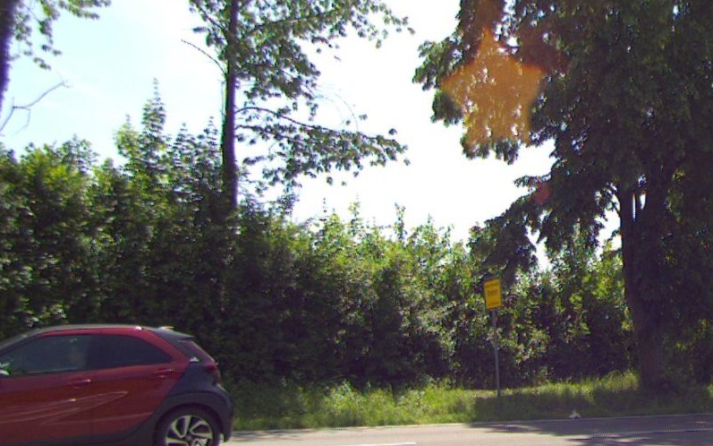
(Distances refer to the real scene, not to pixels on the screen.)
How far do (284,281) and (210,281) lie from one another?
1641mm

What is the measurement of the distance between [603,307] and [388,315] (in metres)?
8.08

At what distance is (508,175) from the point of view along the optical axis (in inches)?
877

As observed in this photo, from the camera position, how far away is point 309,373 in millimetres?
20964

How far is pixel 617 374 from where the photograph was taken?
22774 mm

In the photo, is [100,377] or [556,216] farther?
[556,216]

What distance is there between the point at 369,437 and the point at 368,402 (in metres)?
7.22

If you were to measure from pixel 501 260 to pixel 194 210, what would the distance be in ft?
24.9

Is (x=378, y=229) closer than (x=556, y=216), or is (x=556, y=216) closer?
(x=556, y=216)

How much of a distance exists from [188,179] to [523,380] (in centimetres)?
1014

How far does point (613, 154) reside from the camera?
60.7 ft

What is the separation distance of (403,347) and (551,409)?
19.4 feet

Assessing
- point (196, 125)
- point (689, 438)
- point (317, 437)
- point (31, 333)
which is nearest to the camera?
point (689, 438)

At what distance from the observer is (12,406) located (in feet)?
31.0

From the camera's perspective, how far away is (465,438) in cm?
1208

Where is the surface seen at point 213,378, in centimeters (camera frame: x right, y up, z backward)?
(-154, -166, -1017)

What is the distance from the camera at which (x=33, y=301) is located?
19690 millimetres

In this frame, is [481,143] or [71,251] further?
[481,143]

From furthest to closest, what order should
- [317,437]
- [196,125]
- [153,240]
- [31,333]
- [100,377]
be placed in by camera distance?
1. [196,125]
2. [153,240]
3. [31,333]
4. [317,437]
5. [100,377]

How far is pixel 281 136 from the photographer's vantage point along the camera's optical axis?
22.3m

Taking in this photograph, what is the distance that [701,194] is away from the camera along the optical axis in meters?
21.8

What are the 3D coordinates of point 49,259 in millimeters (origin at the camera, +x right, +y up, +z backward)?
(-6319, -829, -20531)

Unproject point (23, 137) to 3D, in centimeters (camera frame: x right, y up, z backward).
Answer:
(-731, 176, -2245)
